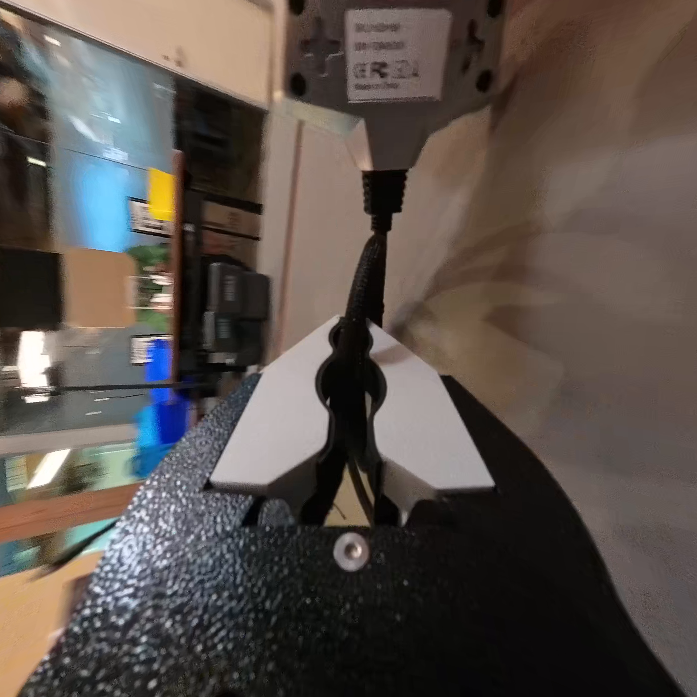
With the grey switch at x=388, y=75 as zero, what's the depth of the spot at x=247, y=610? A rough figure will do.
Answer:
-6 centimeters
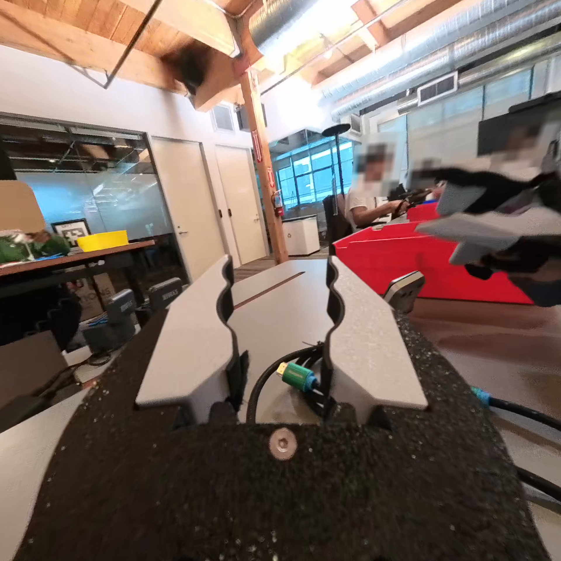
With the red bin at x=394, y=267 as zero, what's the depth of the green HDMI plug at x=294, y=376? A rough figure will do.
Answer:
-17 centimeters
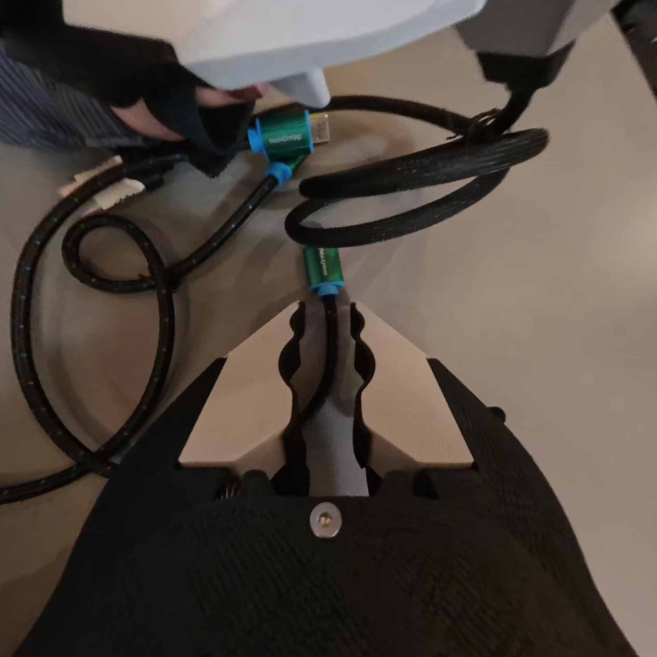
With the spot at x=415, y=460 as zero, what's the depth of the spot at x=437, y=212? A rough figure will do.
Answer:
3 centimeters
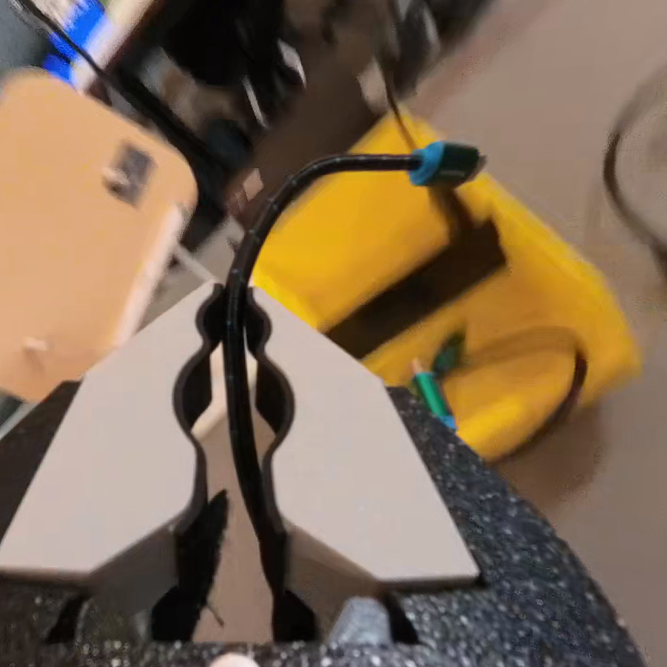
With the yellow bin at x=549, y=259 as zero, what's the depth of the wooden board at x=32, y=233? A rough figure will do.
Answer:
13 centimeters
